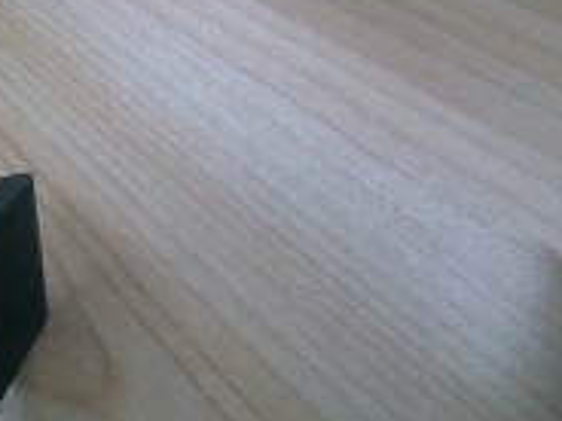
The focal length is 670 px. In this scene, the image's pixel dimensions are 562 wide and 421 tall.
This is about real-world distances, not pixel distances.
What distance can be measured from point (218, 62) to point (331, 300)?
5.1cm

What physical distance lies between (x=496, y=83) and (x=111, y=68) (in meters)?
0.073

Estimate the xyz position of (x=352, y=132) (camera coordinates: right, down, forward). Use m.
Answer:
(0.013, -0.014, 0.120)

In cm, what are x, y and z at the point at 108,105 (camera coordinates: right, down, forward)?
(-3.2, -2.0, 12.2)

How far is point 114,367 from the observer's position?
10.1 centimetres

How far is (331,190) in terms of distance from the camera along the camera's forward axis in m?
0.115

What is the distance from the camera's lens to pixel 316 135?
0.120 m

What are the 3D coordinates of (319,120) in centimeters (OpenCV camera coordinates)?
(0.7, -1.7, 12.1)

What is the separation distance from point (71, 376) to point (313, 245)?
4.3 cm

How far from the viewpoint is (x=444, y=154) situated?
11.9cm

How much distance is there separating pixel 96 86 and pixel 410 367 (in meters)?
0.075

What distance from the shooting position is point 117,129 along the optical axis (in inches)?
4.69

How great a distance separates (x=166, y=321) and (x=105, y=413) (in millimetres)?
16

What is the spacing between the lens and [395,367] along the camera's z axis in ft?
0.335

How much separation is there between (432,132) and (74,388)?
0.242ft

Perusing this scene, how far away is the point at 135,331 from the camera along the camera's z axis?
0.341 ft

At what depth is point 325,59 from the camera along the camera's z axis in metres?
0.128

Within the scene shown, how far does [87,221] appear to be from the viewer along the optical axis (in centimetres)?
11.2
